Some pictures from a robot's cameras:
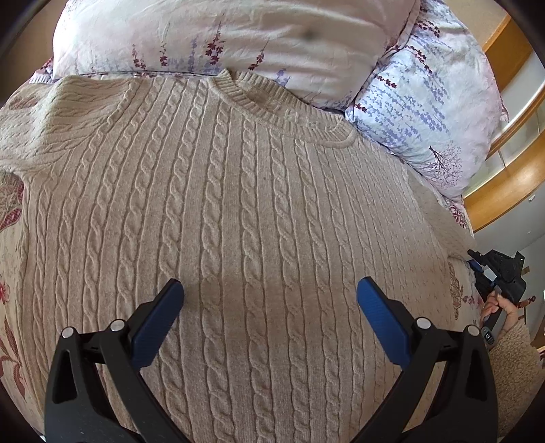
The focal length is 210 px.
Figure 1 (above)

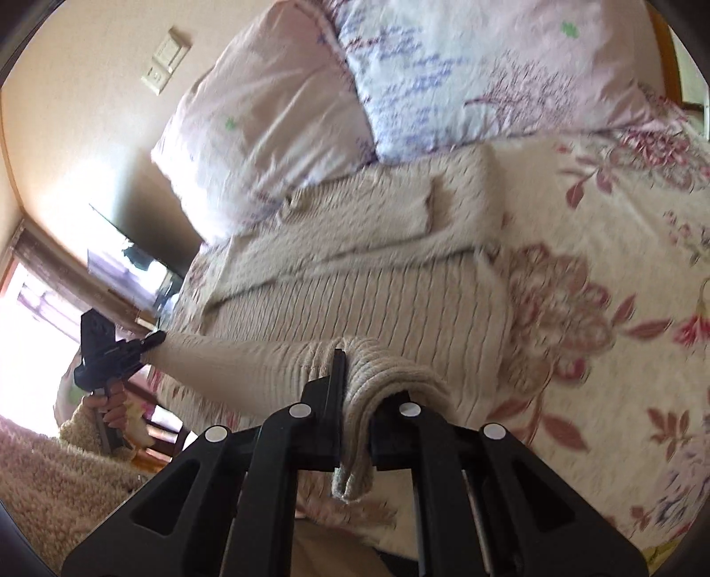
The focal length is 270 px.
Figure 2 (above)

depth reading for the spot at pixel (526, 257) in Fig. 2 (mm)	192
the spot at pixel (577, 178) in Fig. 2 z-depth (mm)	189
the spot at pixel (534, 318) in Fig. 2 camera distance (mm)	164
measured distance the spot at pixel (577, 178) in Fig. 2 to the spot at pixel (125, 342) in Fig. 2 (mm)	600
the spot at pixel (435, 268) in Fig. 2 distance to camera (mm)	235
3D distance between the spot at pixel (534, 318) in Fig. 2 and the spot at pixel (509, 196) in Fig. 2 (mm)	136
